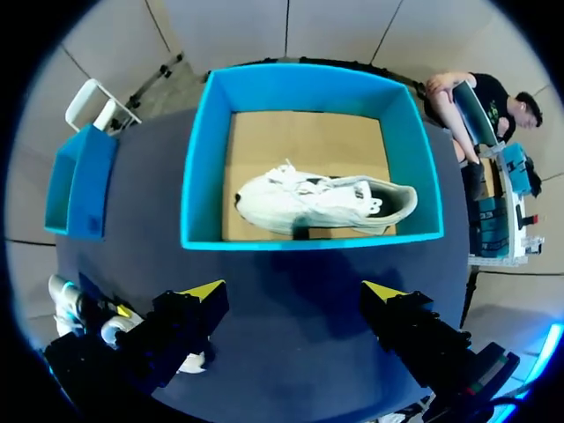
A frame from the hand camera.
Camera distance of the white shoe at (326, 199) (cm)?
Somewhere near 25.2 cm.
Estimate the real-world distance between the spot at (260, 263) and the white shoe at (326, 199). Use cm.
About 17.7 cm apart.
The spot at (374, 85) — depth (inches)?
Looks like 10.5 in.
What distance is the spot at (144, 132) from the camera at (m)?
About 0.355 m from the camera.
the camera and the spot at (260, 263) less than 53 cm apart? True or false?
true
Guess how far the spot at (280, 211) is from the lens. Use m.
The camera is 0.272 m from the spot at (280, 211).
